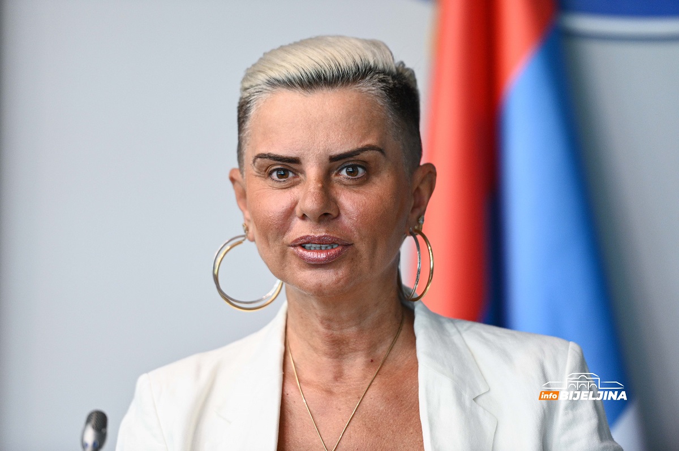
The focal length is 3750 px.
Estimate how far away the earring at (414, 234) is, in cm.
335.0
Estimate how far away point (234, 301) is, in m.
3.357
